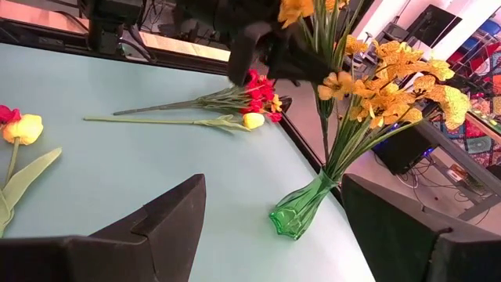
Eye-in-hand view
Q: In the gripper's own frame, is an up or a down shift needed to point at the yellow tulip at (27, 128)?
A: down
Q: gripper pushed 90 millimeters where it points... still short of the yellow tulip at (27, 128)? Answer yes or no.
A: yes
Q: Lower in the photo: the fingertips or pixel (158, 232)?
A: pixel (158, 232)
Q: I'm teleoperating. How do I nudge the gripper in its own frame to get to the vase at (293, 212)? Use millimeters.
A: 44 millimeters to the right; 170 millimeters down; 210 millimeters forward
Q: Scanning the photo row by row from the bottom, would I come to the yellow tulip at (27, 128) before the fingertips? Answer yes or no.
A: no
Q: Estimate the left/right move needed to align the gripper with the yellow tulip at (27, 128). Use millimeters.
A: 285 millimeters to the left
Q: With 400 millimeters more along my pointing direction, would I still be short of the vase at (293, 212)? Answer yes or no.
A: no
